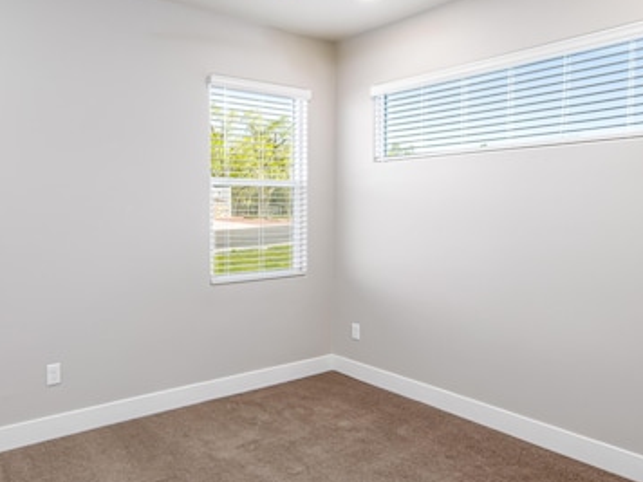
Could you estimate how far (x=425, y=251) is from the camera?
154 inches

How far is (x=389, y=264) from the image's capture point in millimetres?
4141

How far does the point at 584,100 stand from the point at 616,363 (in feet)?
4.58

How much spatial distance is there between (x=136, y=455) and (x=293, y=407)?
116 cm

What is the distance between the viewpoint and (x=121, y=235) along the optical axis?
3.28 m

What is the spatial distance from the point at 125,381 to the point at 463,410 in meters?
2.18

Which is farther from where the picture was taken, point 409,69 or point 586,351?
point 409,69

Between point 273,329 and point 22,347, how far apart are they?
183 centimetres

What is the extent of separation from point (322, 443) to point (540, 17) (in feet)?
8.98

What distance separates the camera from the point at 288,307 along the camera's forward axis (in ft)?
14.0

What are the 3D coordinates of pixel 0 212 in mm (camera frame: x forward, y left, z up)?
(2769, 1779, 158)

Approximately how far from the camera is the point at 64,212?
3.01 m

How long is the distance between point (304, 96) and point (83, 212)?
197 cm

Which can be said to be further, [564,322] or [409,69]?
[409,69]

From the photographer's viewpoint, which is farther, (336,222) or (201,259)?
(336,222)

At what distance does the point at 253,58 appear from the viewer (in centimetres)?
390

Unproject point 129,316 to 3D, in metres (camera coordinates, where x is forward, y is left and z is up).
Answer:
(3.34, 1.24, -0.49)

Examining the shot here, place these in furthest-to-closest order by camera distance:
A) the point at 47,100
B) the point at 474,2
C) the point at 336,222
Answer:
the point at 336,222
the point at 474,2
the point at 47,100

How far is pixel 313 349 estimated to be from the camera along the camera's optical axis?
447cm

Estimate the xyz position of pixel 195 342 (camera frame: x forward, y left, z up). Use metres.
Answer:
(3.69, 0.88, -0.70)

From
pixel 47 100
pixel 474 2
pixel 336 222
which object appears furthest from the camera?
pixel 336 222

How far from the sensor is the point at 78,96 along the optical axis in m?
3.03

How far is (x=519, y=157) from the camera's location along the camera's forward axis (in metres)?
3.39
